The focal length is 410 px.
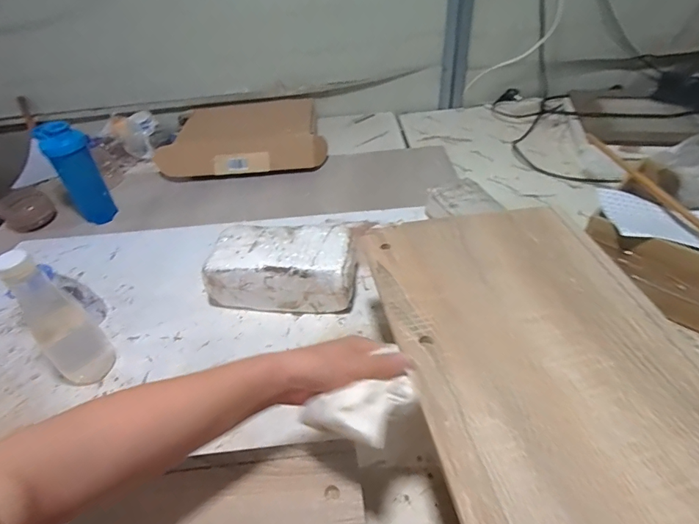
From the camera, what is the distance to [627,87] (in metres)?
1.360

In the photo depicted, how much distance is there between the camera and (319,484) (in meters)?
0.418

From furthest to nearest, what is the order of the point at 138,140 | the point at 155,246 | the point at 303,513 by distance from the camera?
the point at 138,140 → the point at 155,246 → the point at 303,513

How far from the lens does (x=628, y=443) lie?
33.7cm

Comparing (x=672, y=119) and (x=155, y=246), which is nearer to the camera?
(x=155, y=246)

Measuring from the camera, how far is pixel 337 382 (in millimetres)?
385

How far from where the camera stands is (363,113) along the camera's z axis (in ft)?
4.404

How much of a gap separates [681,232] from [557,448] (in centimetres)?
50.6

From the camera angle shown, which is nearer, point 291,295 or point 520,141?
point 291,295

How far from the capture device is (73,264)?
0.855m

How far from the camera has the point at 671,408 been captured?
0.360 metres

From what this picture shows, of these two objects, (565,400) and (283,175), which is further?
(283,175)

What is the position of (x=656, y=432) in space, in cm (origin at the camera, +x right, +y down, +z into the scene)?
(24.4, 13.7, 34.3)

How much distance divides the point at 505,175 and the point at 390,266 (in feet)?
2.077

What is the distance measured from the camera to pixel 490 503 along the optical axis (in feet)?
1.013

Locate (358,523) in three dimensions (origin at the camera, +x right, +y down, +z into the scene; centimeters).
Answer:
(0.8, 24.7, 38.9)

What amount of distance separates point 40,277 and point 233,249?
0.272 m

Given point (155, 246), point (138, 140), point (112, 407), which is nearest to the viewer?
point (112, 407)

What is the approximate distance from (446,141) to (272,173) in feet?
1.635

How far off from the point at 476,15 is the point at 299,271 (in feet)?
3.177

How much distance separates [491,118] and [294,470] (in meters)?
1.144

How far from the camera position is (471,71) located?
1263 millimetres

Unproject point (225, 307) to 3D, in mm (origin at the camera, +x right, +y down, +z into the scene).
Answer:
(-220, 79, 709)
